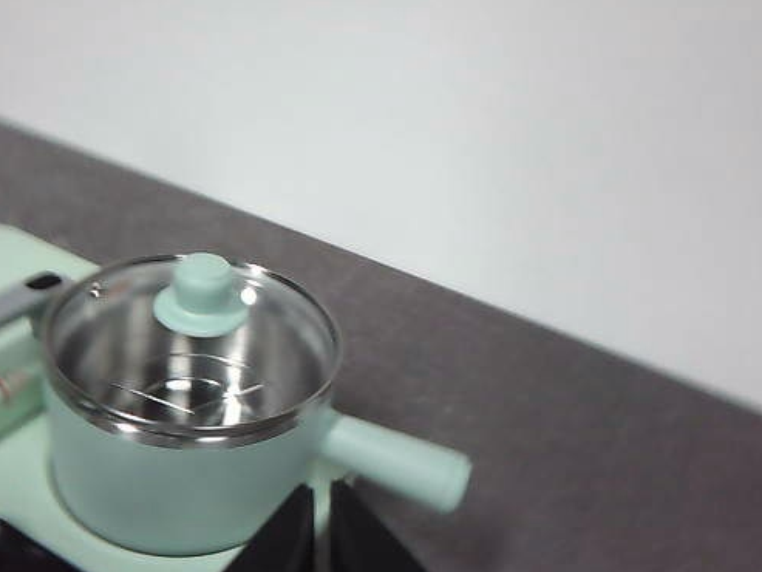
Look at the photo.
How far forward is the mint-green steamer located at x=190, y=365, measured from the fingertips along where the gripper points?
293 mm
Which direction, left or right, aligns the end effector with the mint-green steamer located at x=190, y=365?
left
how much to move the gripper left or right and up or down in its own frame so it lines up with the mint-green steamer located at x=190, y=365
left: 80 mm, down: 100 mm
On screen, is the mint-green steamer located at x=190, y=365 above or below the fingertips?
above
